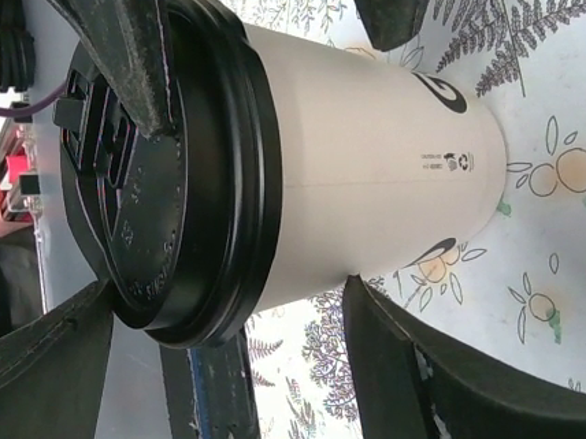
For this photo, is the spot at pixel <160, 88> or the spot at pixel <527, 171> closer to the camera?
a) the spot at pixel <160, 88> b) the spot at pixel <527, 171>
a
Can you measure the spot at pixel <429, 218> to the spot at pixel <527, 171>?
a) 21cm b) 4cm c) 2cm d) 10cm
b
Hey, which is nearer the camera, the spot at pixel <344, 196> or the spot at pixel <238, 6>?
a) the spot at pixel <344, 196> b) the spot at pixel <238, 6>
a
